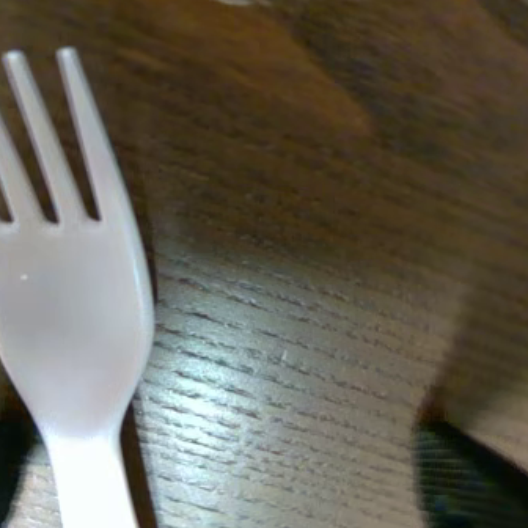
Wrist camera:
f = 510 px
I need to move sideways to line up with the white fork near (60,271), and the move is 0.023 m left.
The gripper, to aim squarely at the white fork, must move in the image up.
